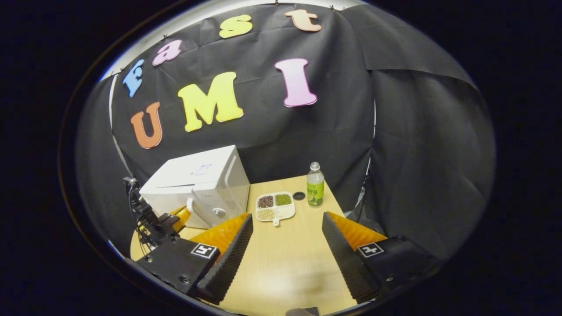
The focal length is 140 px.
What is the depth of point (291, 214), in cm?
49.2
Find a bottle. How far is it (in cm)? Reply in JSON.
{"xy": [315, 177], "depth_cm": 44.9}
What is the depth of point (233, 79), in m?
0.569
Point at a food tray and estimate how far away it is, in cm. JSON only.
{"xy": [283, 211], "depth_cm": 51.2}
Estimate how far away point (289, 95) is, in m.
0.632
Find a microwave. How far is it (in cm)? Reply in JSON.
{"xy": [199, 181], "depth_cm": 36.7}
